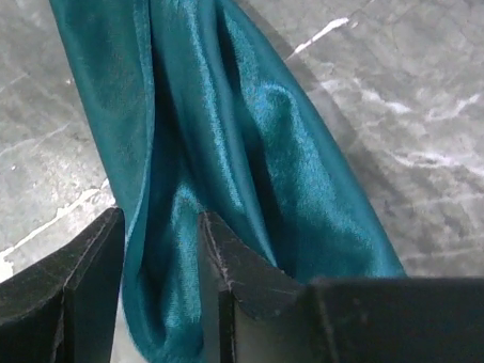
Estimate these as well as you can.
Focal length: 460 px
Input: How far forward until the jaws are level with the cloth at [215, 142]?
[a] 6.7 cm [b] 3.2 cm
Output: b
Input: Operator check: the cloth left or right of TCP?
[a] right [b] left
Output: a
